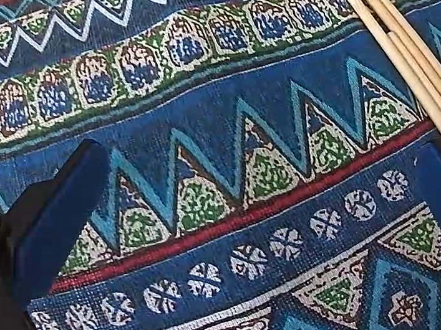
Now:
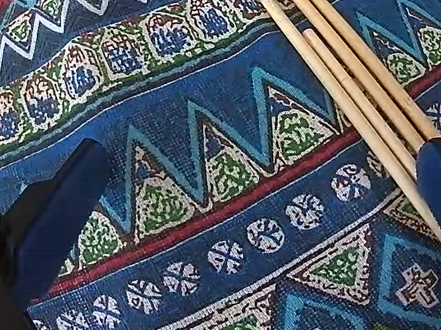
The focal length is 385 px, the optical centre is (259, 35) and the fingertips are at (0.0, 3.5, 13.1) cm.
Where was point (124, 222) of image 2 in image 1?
[233, 188]
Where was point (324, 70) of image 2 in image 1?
[406, 67]
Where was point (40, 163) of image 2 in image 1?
[135, 129]
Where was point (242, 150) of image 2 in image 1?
[341, 129]
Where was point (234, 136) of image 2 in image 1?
[333, 116]
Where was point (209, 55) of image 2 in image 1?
[308, 43]
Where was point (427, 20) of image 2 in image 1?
out of view
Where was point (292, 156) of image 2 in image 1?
[382, 137]
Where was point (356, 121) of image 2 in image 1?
[432, 112]
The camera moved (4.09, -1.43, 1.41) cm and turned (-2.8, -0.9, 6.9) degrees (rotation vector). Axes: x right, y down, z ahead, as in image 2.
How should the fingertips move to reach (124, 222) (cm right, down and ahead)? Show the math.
Match in image 1: (233, 188)
Lens distortion: too large to triangulate
Estimated depth ≈ 10.6 cm
Right of the camera ≈ -4.3 cm
Down from the camera ≈ 5.9 cm
From the fingertips = (right, down, depth) - fingertips = (-4.3, 5.9, 10.6) - (0.0, 3.5, 13.1) = (-4.3, 2.4, -2.5) cm
Between the fingers? maybe
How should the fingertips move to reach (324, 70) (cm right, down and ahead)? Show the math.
Match in image 1: (406, 67)
Lens distortion: too large to triangulate
Estimated depth ≈ 13.5 cm
Right of the camera = (x - centre x) × depth / focal length = (324 - 259) × 13.5 / 385 = 2.3 cm
Down from the camera = (y - centre y) × depth / focal length = (70 - 35) × 13.5 / 385 = 1.2 cm
From the fingertips = (right, down, depth) - fingertips = (2.3, 1.2, 13.5) - (0.0, 3.5, 13.1) = (2.3, -2.3, 0.4) cm
Between the fingers? no
